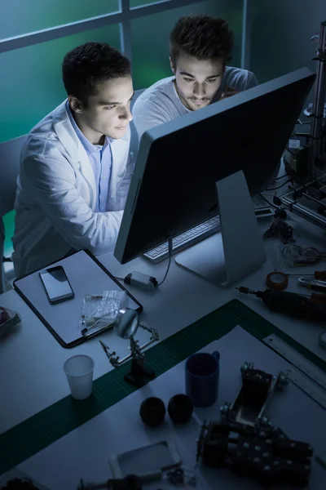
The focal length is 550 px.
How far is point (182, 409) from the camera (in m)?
1.230
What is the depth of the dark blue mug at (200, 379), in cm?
126.4
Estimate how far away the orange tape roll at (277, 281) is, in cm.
158.0
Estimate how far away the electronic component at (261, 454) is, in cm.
110.8
